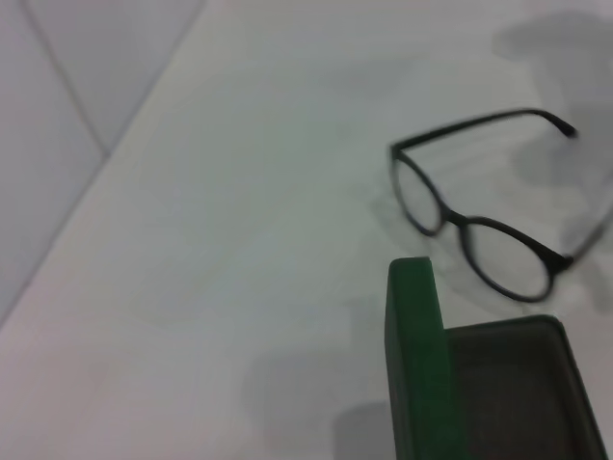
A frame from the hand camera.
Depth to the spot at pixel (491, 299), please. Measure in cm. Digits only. 35.3
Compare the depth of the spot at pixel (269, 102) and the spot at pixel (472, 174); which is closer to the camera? spot at pixel (472, 174)
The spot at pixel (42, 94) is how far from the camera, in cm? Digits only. 44.4
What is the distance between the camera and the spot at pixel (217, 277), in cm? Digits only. 40.6
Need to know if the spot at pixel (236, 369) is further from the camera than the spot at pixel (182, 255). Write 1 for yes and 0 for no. 0
